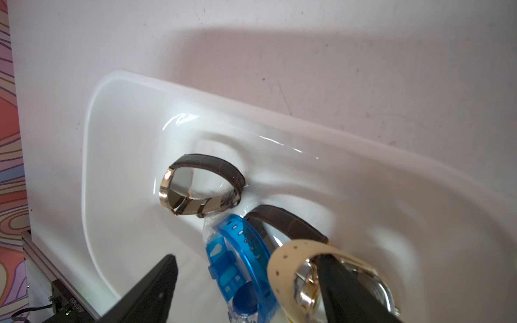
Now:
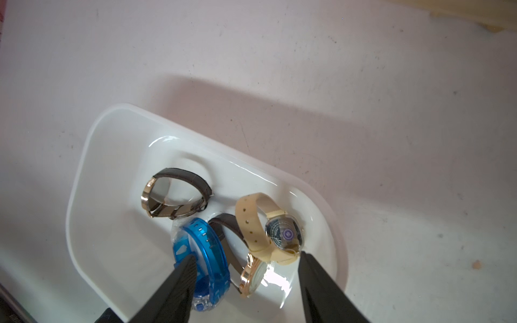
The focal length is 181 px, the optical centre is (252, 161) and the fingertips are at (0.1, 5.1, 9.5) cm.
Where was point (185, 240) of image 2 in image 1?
[220, 239]
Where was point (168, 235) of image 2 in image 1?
[200, 234]
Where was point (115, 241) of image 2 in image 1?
[142, 243]
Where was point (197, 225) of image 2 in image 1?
[231, 222]
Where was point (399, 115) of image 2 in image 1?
out of view
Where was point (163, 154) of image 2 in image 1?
[181, 136]
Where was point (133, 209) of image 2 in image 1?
[157, 204]
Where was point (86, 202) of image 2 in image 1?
[100, 203]
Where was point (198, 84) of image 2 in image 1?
[214, 36]
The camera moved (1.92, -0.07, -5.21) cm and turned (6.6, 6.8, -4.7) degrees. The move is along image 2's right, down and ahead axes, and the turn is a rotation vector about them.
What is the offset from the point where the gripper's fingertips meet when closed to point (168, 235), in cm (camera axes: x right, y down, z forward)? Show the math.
In image 1: (200, 234)
Lens distortion: small
Corrected for the turn = (200, 234) rotated by (-6.6, -6.8, 4.7) degrees = (165, 258)
Disparity in y = 258 - 235 = 23 px
Pixels from centre = 258 - 161 = 97 px
Depth = (focal length * move down - pixels from centre * move ahead) / disparity = (181 * (-0.07) - 97 * (-5.21)) / 23 = (-12.67 - (-505.37)) / 23 = 492.7 / 23 = 21.4 cm
Right of the camera ≈ -9.9 cm
Down from the camera ≈ 8.2 cm
Offset = (right, down, depth) - fingertips = (-9.9, 8.2, 21.4) - (0.1, 5.1, 9.5) = (-10.0, 3.1, 11.9) cm
Would the fingertips close on that exact spot? no
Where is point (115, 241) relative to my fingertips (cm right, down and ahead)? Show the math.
In image 1: (142, 243)
Lens distortion: small
Corrected for the turn = (142, 243) rotated by (-6.6, -6.8, 4.7) degrees = (93, 267)
Disparity in y = 267 - 241 = 26 px
Pixels from centre = 267 - 161 = 106 px
Depth = (focal length * move down - pixels from centre * move ahead) / disparity = (181 * (-0.07) - 106 * (-5.21)) / 26 = (-12.67 - (-552.26)) / 26 = 539.59 / 26 = 20.8 cm
Right of the camera ≈ -15.7 cm
Down from the camera ≈ 8.6 cm
Offset = (right, down, depth) - fingertips = (-15.7, 8.6, 20.8) - (0.1, 5.1, 9.5) = (-15.8, 3.5, 11.3) cm
Would the fingertips close on that exact spot? no
